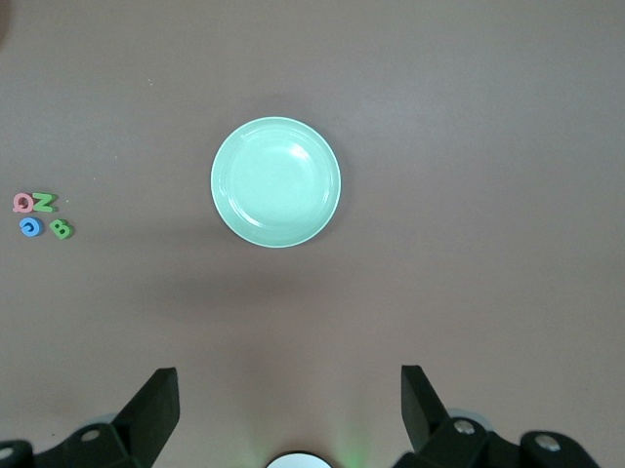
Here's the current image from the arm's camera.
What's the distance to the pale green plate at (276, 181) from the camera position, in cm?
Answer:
59.4cm.
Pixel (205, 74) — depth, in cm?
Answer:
57.0cm.
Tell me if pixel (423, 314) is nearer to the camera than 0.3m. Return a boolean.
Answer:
False
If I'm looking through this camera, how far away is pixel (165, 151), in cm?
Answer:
59.4cm.
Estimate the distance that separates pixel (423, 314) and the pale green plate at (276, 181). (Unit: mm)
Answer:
327mm.
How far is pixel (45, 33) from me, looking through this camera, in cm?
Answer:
56.5cm.
